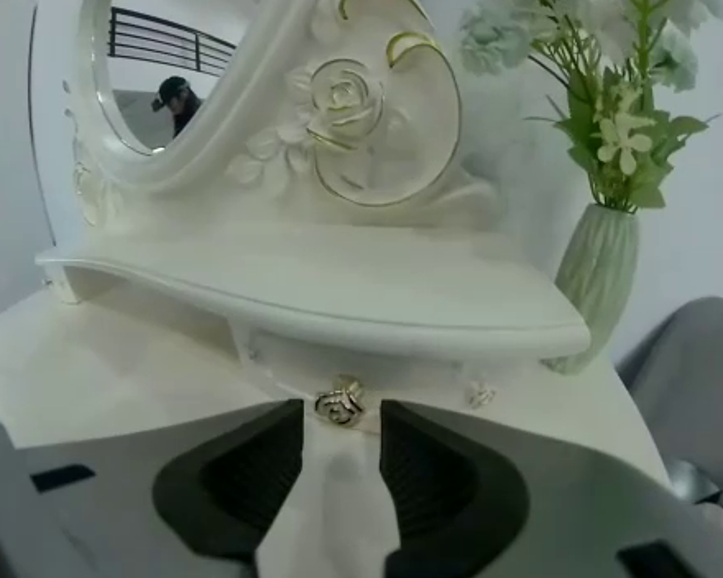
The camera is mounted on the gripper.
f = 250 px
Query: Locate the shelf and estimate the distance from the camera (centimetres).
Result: (x=298, y=286), 11 centimetres
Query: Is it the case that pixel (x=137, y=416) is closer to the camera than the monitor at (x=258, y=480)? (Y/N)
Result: Not in this picture.
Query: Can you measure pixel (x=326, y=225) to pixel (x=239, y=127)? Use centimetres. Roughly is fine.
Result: 12 centimetres.
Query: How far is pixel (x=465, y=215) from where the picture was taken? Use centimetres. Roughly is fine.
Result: 18 centimetres.
